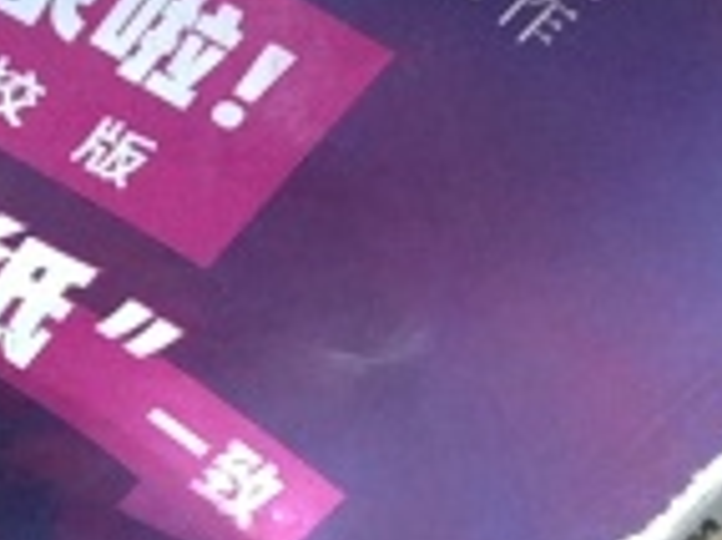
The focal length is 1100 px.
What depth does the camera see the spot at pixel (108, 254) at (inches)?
3.9 in
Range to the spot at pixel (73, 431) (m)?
0.099 m
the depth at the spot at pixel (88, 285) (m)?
0.100 m
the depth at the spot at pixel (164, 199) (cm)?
10.0 cm
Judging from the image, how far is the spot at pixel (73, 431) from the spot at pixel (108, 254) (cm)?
1.7 cm
